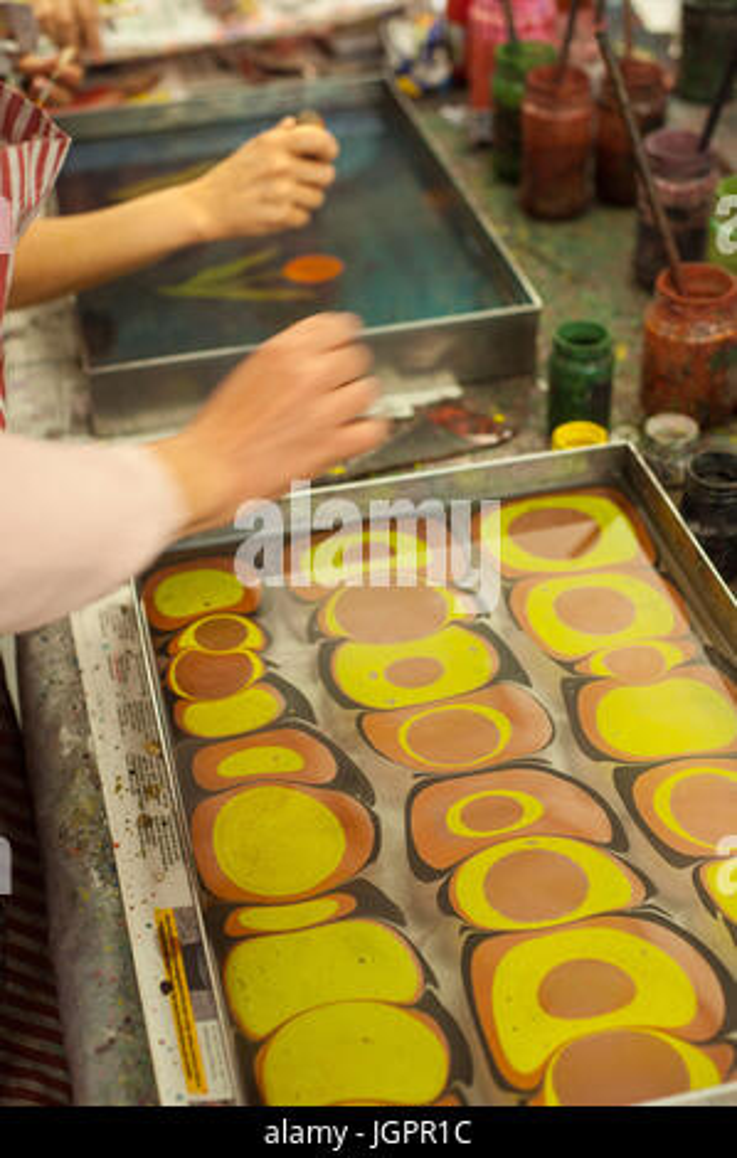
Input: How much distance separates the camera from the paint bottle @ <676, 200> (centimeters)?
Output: About 151.0 centimeters.
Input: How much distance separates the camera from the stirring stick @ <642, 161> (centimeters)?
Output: About 137.2 centimeters.
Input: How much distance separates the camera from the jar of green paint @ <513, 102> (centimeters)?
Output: About 169.2 centimeters.
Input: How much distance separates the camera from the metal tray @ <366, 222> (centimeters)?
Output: About 165.9 centimeters.
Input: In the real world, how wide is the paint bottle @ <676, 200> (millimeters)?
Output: About 57 millimeters.
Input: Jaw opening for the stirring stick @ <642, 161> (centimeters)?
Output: About 0.7 centimeters.
